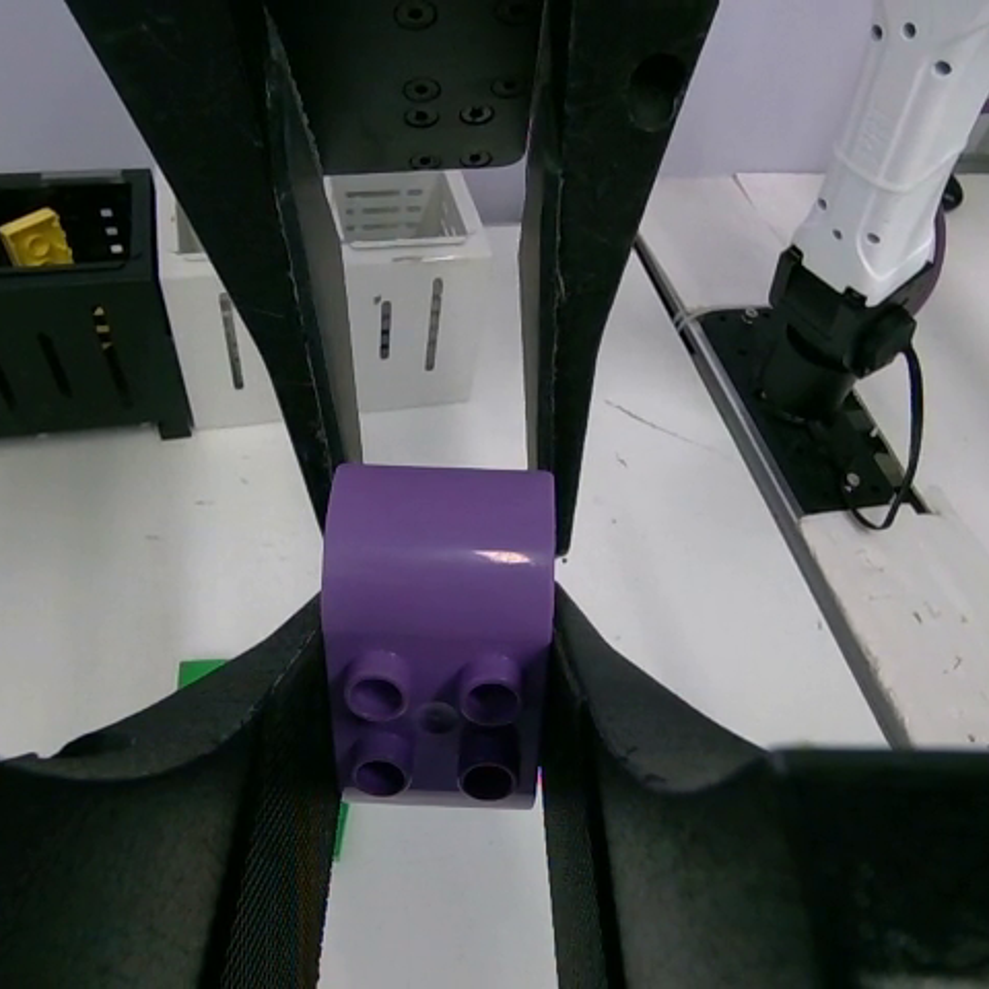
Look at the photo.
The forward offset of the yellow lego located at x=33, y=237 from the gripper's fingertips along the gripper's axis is 32.7 centimeters.
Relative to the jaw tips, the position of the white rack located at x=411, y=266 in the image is higher.
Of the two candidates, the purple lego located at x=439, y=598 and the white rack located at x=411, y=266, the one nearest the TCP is the purple lego.
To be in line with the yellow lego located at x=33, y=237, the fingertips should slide 25.5 centimeters to the left.
